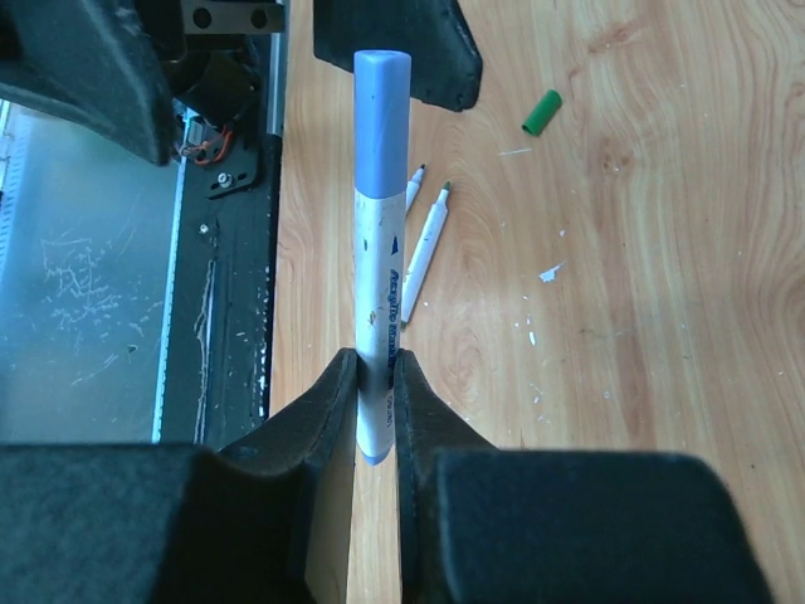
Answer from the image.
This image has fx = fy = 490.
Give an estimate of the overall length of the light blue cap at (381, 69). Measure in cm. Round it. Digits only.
3
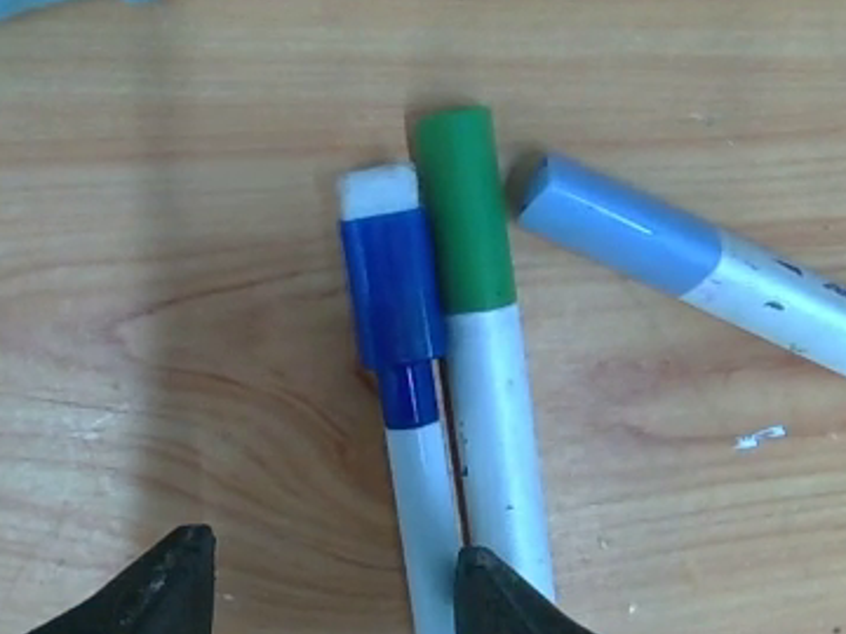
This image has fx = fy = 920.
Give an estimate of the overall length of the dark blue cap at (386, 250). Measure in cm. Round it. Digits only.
3
